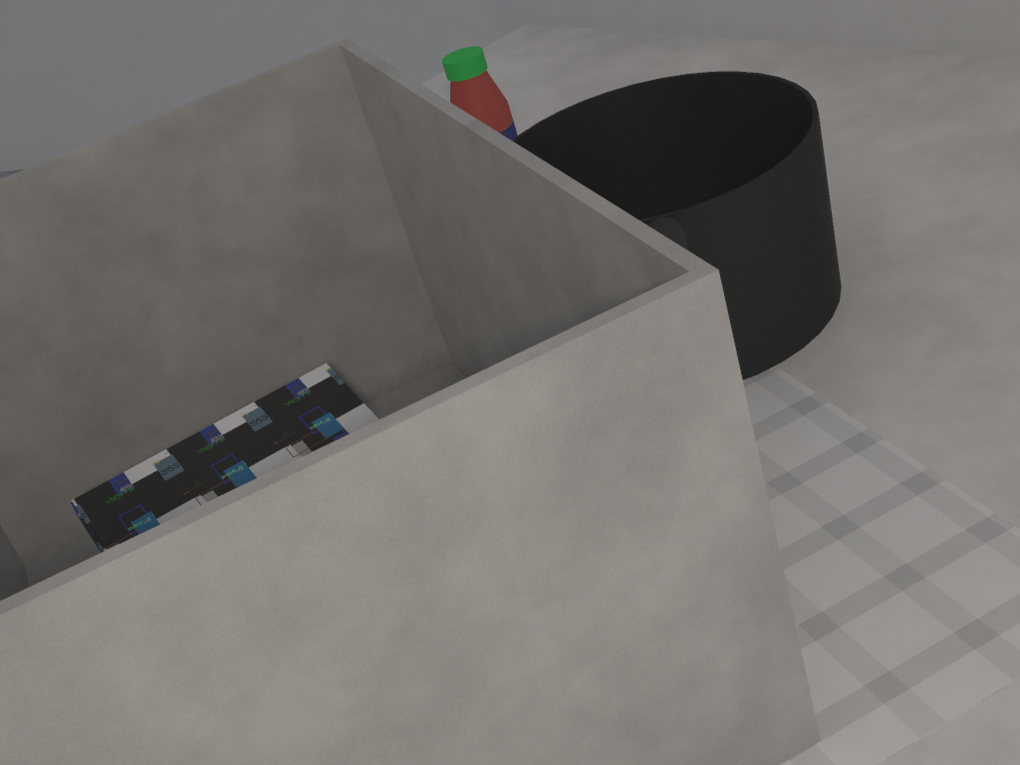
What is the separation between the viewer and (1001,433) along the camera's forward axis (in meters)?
0.659

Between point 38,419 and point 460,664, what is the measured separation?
0.414 metres

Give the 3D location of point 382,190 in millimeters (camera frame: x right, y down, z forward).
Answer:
(-76, -114, 789)

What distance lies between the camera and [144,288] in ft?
2.480

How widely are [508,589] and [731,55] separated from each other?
84.8cm

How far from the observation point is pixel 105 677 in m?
0.390

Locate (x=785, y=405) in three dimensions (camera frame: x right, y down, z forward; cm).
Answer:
(15.0, 1.3, 72.6)

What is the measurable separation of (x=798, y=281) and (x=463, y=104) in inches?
12.08

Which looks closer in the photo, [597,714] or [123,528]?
[597,714]

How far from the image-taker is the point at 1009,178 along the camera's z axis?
86.6 cm

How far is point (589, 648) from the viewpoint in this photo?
0.463 m

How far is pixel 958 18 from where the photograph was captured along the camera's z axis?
1.035 meters

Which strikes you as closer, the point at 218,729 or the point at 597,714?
the point at 218,729

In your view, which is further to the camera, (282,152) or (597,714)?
(282,152)

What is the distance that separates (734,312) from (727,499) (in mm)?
288

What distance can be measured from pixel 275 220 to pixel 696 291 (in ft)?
1.333

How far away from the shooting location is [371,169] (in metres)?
0.781

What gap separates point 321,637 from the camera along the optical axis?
416 millimetres

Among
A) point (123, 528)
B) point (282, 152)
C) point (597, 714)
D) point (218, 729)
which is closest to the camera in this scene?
point (218, 729)

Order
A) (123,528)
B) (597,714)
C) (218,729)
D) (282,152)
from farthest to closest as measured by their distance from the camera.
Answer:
(282,152), (123,528), (597,714), (218,729)

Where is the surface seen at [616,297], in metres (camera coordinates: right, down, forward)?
(0.040, -0.032, 0.501)

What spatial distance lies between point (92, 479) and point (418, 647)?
41.9 cm

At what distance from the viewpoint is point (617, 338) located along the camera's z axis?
16.33 inches
